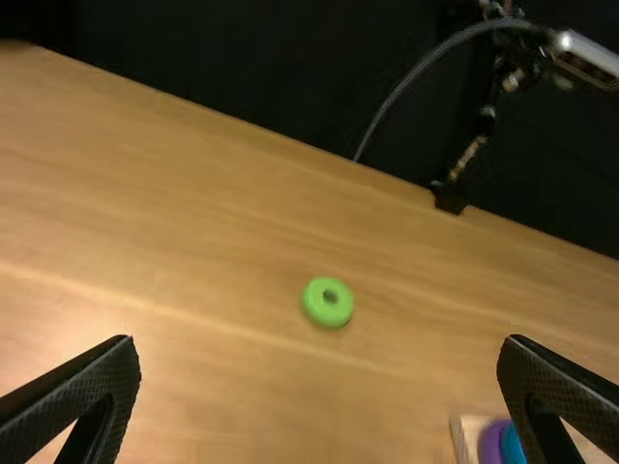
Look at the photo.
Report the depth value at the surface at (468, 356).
around 400 mm
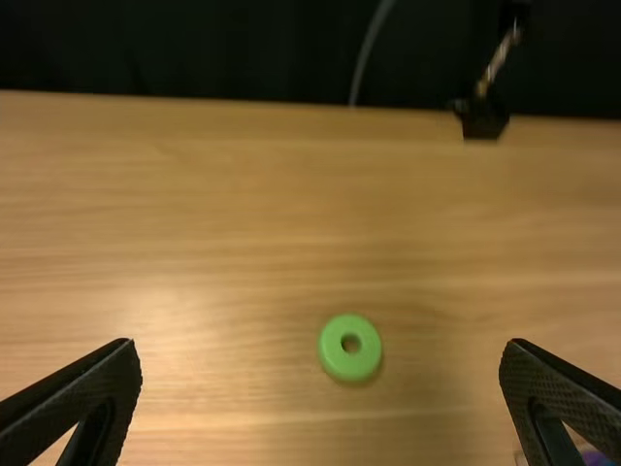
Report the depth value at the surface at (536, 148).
around 479 mm
